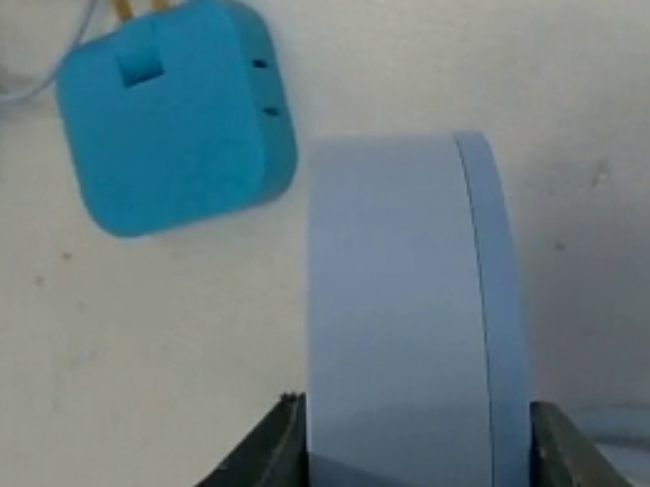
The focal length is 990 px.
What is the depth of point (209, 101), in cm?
25.3
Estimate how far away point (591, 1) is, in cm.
22.4
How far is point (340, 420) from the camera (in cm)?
12.0
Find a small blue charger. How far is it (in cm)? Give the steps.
Position in the image: (171, 101)
Edges: (150, 15), (201, 217)
Apparent span = √((201 - 150)² + (217 - 15)²) = 208 px
Real span ≈ 5.4 cm
Depth = focal length × real span / apparent span = 990 × 5.4 / 208 = 25.7 cm
